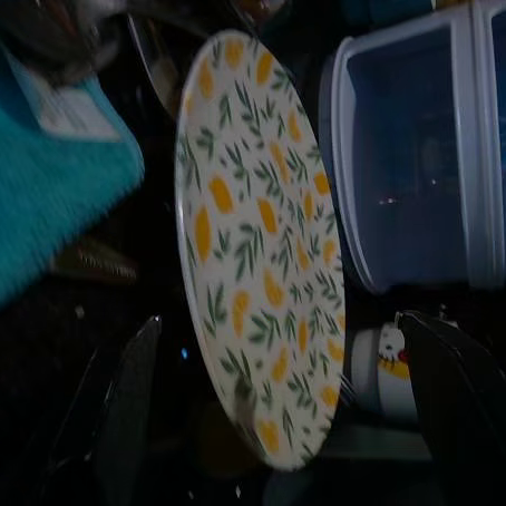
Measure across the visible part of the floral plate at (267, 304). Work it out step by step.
True size ≈ 19.0 cm
Opposite edges: (228, 30), (291, 470)
Size in pixels = √((291 - 228)² + (470 - 30)²) = 444 px
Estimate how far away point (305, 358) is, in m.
0.251
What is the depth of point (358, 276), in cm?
37.9
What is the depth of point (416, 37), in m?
0.357
